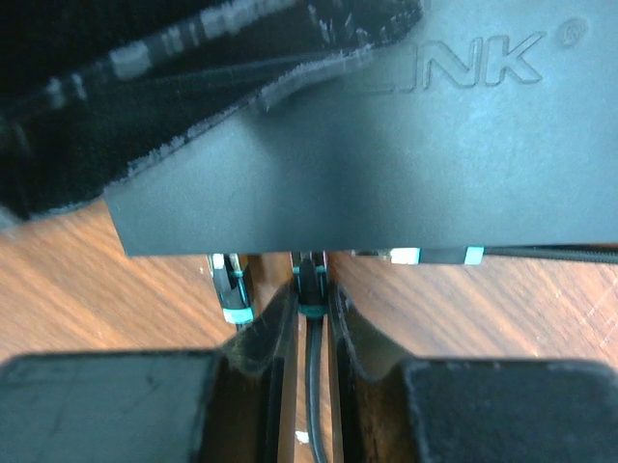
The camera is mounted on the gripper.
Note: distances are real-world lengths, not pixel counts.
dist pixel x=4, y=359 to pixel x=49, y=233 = 0.092 m
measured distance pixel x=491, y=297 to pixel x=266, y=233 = 0.093 m
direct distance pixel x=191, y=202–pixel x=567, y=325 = 0.149 m
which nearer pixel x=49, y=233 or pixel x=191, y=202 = Pixel x=191, y=202
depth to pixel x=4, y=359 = 0.192 m
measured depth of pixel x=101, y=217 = 0.145 m
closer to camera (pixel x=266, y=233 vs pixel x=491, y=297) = Pixel x=266, y=233
